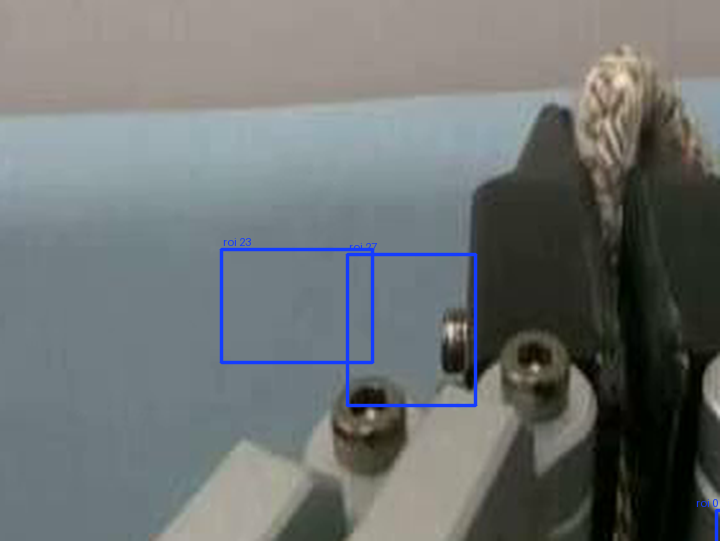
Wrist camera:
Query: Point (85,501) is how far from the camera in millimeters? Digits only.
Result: 760
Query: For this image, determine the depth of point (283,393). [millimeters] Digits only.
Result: 701
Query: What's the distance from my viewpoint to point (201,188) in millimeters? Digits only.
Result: 673
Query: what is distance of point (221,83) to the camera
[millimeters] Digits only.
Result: 784
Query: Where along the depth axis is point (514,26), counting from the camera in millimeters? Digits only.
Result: 730
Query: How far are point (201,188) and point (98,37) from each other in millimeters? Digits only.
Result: 196
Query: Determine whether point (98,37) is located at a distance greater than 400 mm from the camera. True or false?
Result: True
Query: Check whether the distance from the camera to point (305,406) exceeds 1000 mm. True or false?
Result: False
